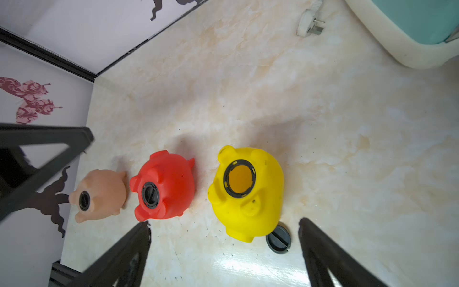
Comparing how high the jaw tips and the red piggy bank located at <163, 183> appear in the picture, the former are lower.
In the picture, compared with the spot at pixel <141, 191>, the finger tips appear lower.
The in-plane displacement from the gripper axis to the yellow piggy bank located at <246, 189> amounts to 0.03 m to the right and 0.06 m down.
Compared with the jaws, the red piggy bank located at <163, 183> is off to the left.
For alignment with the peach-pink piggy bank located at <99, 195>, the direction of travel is left.
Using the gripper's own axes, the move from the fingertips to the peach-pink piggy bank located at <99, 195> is 0.30 m to the left, 0.20 m down and 0.22 m forward.
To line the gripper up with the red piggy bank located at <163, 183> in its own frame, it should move 0.10 m to the left and 0.09 m down.
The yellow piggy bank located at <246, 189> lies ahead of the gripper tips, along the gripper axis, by 0.10 m.
